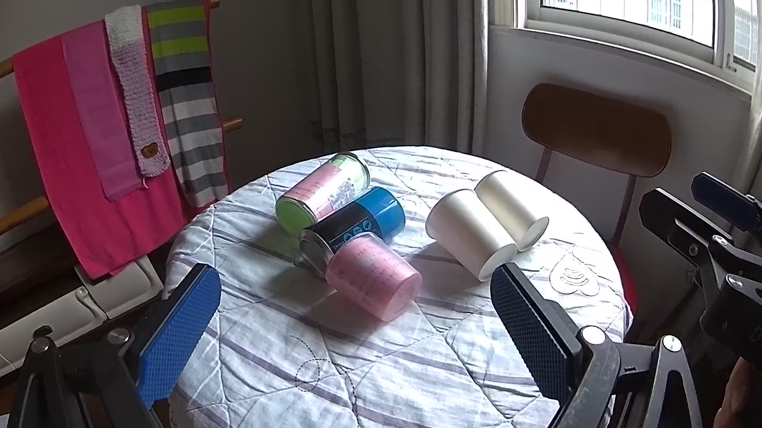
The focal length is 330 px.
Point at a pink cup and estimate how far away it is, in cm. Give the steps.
Pixel: (367, 271)
Opposite edges: (353, 301), (393, 251)
Size in pixels = √((393 - 353)² + (301 - 251)²) = 64 px
Real size ≈ 5.8 cm
Depth = focal length × real size / size in pixels = 330 × 5.8 / 64 = 29.9 cm
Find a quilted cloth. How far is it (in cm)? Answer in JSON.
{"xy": [303, 402], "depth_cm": 20.5}
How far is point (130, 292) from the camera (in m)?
0.941
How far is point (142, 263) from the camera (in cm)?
96.5
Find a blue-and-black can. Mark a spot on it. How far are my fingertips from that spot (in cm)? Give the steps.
Where the fingertips would meet: at (352, 257), depth ≈ 13.1 cm
Blue-and-black can: at (376, 211), depth ≈ 34.7 cm
Ahead = object depth - fingertip depth = 34.7 - 13.1 = 21.6 cm
Right of the fingertips ≈ 2.6 cm
Down from the fingertips ≈ 0.7 cm
Straight-line distance = √(ahead² + right² + down²) = √(21.6² + 2.6² + 0.7²) = 21.8 cm
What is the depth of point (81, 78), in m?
0.696
